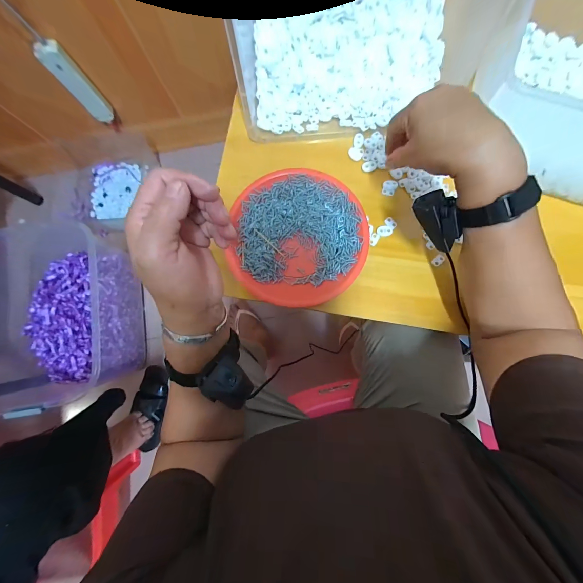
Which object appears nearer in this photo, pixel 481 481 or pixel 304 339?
pixel 481 481

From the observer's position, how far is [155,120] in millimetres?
861

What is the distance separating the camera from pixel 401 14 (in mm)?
344

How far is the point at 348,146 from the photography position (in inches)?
15.27

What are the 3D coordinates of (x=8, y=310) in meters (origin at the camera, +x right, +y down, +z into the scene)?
(-1.021, 0.070, 0.906)

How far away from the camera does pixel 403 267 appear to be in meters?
0.360

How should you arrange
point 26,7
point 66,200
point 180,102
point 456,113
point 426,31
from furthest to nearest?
point 66,200, point 180,102, point 26,7, point 426,31, point 456,113

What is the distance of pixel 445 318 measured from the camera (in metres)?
0.351

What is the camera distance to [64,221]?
3.018 ft

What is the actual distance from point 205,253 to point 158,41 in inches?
30.48

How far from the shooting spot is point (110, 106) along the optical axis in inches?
29.34

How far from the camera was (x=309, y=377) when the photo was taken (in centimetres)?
70.4

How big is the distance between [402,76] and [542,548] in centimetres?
50.4

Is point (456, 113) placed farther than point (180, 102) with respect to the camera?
No

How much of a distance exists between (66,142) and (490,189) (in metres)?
1.165

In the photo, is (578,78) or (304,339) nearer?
(578,78)

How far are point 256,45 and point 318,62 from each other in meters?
0.091

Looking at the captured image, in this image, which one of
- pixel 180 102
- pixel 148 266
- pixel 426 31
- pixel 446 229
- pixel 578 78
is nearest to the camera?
pixel 148 266

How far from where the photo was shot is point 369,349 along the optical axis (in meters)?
0.439

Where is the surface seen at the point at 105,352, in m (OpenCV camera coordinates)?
(-0.565, 0.186, 0.764)

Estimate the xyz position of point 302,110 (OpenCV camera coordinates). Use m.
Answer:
(0.017, -0.278, 0.386)

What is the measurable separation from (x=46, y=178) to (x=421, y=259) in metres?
1.222

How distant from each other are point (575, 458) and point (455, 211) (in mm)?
212
